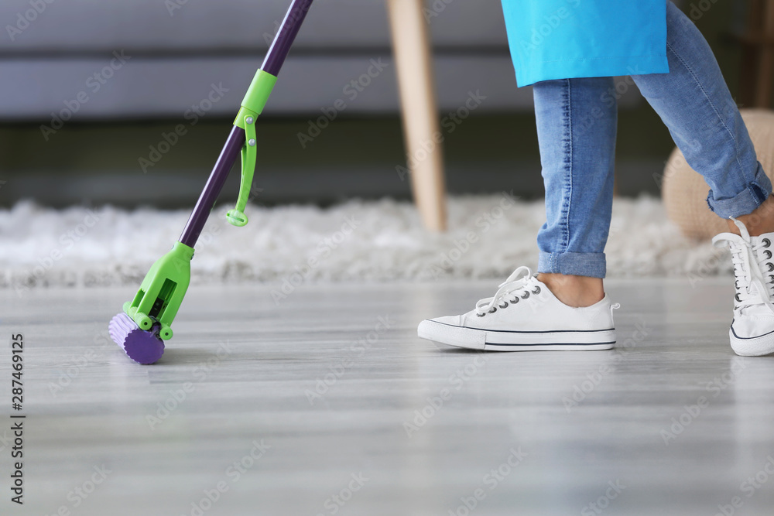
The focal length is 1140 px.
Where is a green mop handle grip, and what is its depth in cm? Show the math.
Pixel: (249, 147)
Edge pixels: (237, 226), (260, 70)
Span in the image = sqrt((260 - 237)^2 + (226 - 70)^2) = 158 px
Actual span ≈ 20.7 cm
Distance from the camera = focal length * actual span / span in the image = 1140 * 20.7 / 158 = 149.4 cm
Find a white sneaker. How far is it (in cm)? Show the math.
Pixel: (525, 321)
Edge pixels: (420, 322), (612, 319)
Span in the image = sqrt((612 - 420)^2 + (322 - 319)^2) = 192 px
Actual span ≈ 26.0 cm
Distance from the camera = focal length * actual span / span in the image = 1140 * 26.0 / 192 = 154.4 cm
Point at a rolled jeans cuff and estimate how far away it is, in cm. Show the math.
Pixel: (573, 264)
Edge pixels: (538, 262), (606, 265)
Span in the image = sqrt((606 - 538)^2 + (265 - 262)^2) = 68 px
Actual span ≈ 9.3 cm
Distance from the camera = focal length * actual span / span in the image = 1140 * 9.3 / 68 = 155.9 cm
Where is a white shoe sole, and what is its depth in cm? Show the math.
Pixel: (517, 338)
Edge pixels: (416, 332), (614, 343)
Span in the image = sqrt((614 - 416)^2 + (343 - 332)^2) = 198 px
Actual span ≈ 26.8 cm
Distance from the camera = focal length * actual span / span in the image = 1140 * 26.8 / 198 = 154.3 cm
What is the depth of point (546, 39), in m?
1.468
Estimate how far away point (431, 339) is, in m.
1.541
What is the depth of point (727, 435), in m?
1.182
